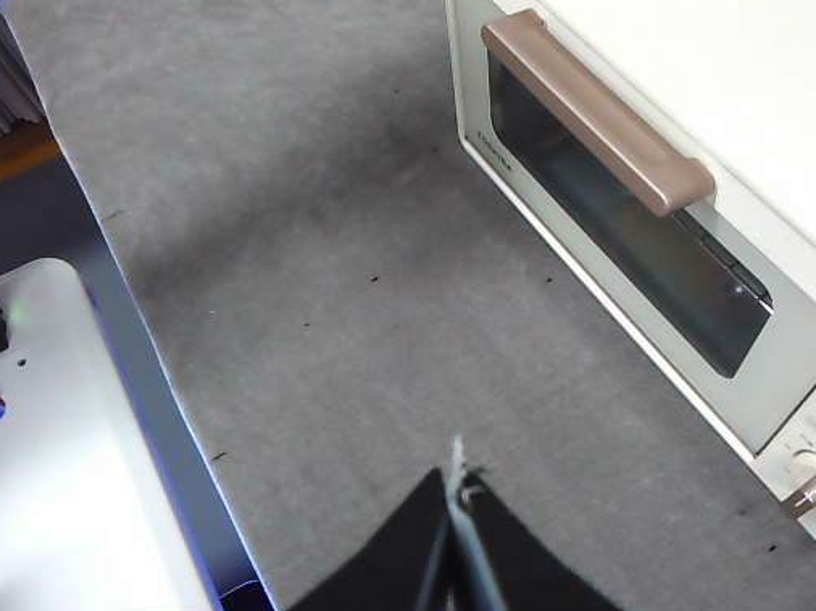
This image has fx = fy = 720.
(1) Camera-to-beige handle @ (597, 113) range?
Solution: around 31.2cm
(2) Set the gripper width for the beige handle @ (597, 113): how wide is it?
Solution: around 2.6cm
